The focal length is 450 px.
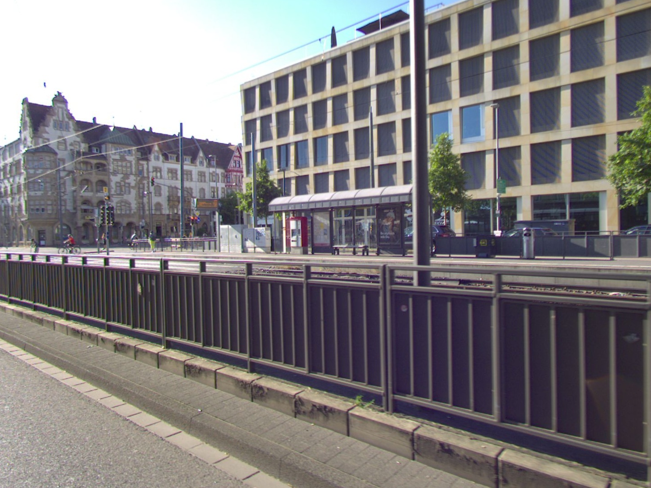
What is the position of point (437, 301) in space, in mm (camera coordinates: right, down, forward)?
(1638, 811, 6607)

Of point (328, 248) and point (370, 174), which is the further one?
point (370, 174)

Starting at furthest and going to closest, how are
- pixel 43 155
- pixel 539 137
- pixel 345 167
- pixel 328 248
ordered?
1. pixel 43 155
2. pixel 345 167
3. pixel 539 137
4. pixel 328 248

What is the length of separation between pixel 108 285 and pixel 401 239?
15.6m

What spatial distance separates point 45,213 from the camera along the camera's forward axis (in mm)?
72777

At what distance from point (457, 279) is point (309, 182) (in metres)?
35.1

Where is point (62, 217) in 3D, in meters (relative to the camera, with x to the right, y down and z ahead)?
(-44.53, -4.40, 75.49)

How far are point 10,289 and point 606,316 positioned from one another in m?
9.65

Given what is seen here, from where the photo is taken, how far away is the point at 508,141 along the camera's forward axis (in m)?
34.3

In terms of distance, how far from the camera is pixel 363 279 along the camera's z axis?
48.7 feet

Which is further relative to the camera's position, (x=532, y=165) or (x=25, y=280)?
(x=532, y=165)

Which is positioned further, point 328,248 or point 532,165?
point 532,165

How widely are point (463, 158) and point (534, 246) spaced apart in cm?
2284

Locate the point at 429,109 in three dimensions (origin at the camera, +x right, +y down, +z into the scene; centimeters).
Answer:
(68, -84, 292)

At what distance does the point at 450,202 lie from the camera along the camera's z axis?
101 feet

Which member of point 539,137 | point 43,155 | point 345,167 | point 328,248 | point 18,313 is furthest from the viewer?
point 43,155

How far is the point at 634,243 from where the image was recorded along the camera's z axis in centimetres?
1462

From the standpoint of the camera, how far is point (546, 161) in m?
33.0

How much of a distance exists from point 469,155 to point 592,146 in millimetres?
8707

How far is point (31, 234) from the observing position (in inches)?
2929

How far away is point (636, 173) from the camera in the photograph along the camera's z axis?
22.6 metres

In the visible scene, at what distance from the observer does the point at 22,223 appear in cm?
7720

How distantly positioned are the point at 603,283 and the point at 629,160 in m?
15.7
